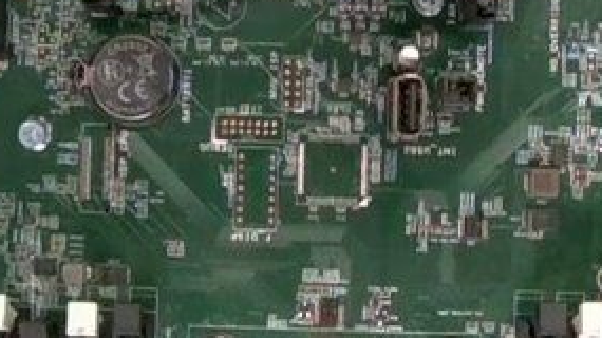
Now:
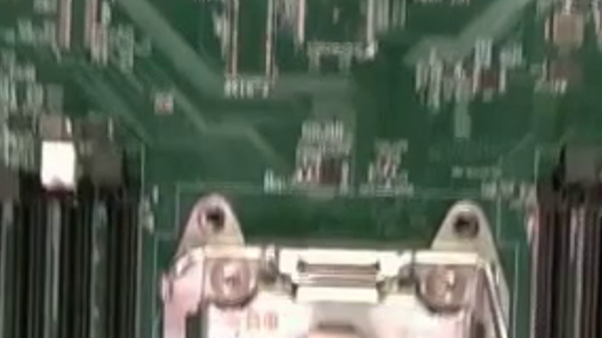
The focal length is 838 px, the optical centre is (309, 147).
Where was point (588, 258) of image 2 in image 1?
out of view
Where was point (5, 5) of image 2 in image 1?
[30, 159]
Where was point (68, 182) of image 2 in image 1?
[90, 333]
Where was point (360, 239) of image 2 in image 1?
out of view
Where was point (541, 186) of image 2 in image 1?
[519, 328]
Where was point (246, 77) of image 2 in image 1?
[250, 226]
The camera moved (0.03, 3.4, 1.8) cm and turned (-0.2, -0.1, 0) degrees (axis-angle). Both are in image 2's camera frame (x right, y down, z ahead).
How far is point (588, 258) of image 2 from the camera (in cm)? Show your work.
Same point in image 1: out of view, so can't triangulate
Estimated depth ≈ 18.2 cm
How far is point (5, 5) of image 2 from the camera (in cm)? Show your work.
Same point in image 1: (30, 159)
Lens distortion: small
Corrected for the turn = (30, 159) rotated by (0.2, 0.1, 0) degrees = (32, 156)
Shift in y = 156 − 5 = 151 px
Pixels from centre = 156 − 147 = 9 px
Depth = (focal length × move down − pixels from centre × move ahead) / shift = (838 × 3.4 − 9 × 1.8) / 151 = (2849.2 − 16.2) / 151 = 2833 / 151 = 18.8 cm
